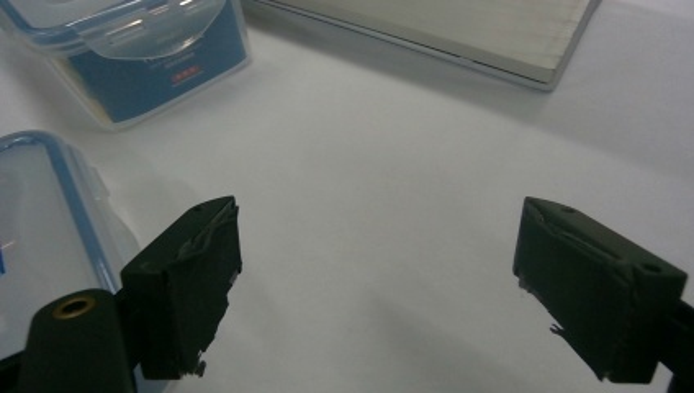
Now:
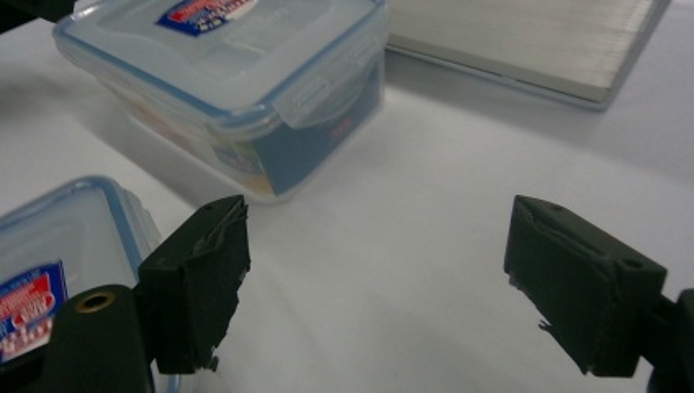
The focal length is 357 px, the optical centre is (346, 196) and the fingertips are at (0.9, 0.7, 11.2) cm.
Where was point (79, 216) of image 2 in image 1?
[15, 171]
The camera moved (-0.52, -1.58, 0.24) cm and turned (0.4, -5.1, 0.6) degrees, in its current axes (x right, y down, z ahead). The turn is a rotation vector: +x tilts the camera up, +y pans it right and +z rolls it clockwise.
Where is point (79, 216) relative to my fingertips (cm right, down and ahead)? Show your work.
In image 1: (15, 171)
Lens distortion: small
Without the rotation = (15, 171) rotated by (-0.4, 5.1, -0.6) degrees = (70, 178)
Parallax in y = 178 − 216 = -38 px
Pixels from centre = 178 − 196 = -18 px
Depth = (focal length × move down − pixels from centre × move ahead) / parallax = (357 × (-1.58) − (-18) × 0.24) / (-38) = (-564.06 − (-4.32)) / (-38) = -559.74 / (-38) = 14.7 cm
Right of the camera = (x − centre x) × depth / focal length = (79 − 346) × 14.7 / 357 = -11.0 cm
Down from the camera = (y − centre y) × depth / focal length = (216 − 196) × 14.7 / 357 = 0.8 cm
Offset = (right, down, depth) − fingertips = (-11.0, 0.8, 14.7) − (0.9, 0.7, 11.2) = (-11.9, 0.1, 3.5) cm
Would the fingertips close on that exact spot? no
